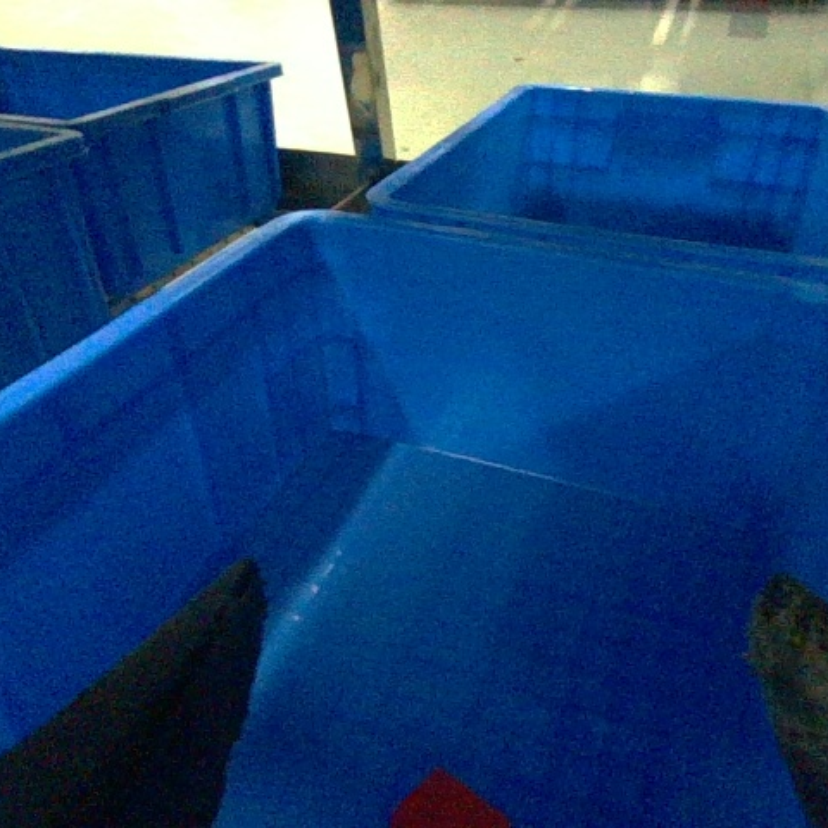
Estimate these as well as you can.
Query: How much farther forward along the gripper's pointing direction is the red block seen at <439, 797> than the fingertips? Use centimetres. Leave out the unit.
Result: 10.1
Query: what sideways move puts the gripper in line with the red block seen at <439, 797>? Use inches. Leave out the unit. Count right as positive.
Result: -0.5
